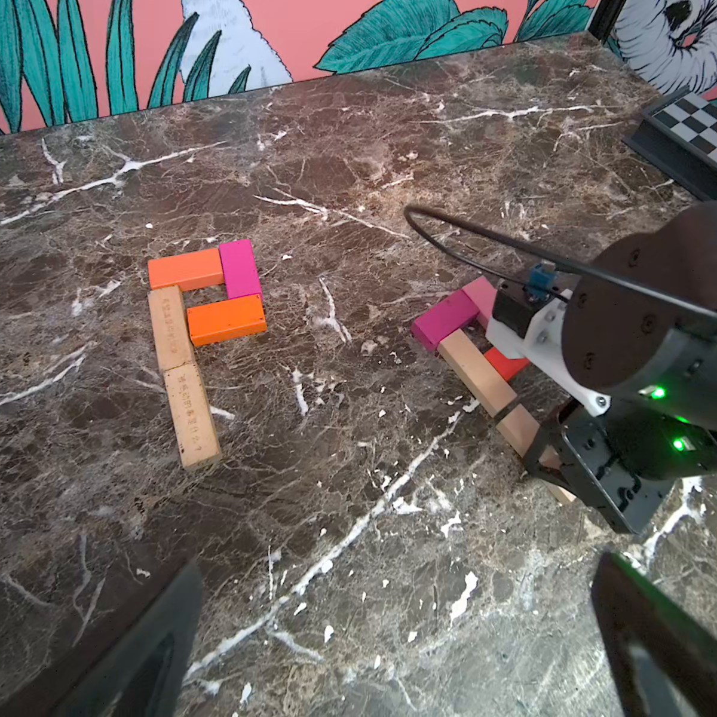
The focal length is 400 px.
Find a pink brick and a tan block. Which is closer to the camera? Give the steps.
Pink brick: pixel (480, 290), depth ≈ 38.7 cm
Tan block: pixel (197, 439), depth ≈ 29.1 cm
Comparison: 29.1 < 38.7
Answer: tan block
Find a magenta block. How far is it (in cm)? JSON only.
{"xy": [237, 257], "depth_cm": 37.0}
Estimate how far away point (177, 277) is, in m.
0.353
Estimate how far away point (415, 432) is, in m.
0.329
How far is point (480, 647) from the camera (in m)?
0.267
